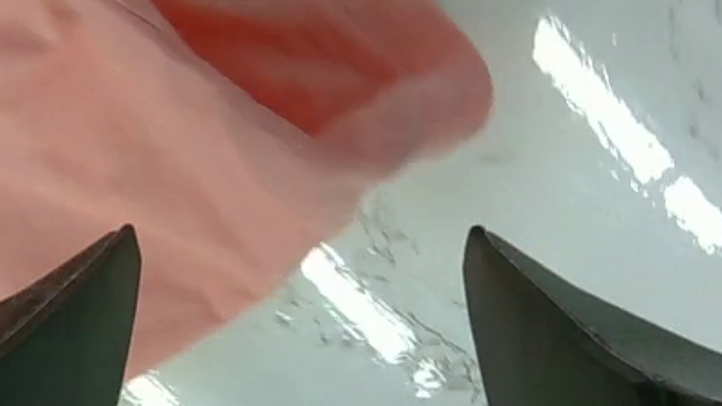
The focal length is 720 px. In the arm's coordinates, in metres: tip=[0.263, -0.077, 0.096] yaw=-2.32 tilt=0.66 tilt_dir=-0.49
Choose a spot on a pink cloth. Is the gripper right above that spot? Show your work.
Pink cloth: at (50, 2)
Going straight down, the gripper lands at: (343, 171)
Gap right in the picture ≈ -0.085 m
Gap up in the picture ≈ 0.049 m
Picture right, in the arm's axes = (cos(yaw), sin(yaw)) = (cos(-2.32), sin(-2.32)) = (-0.681, -0.732)
Picture up, in the arm's axes = (-sin(yaw), cos(yaw)) = (0.732, -0.681)
Move = gap right × picture right + gap up × picture up = -0.085 × (-0.681, -0.732) + 0.049 × (0.732, -0.681) = (0.094, 0.029) m
Goal = tip + move = (0.263, -0.077) + (0.094, 0.029) = (0.357, -0.048) m
Length of the move = √(0.094² + 0.029²) = 0.098 m
Lined up (within 0.02 m)? 0.098 ≥ 0.02, so no
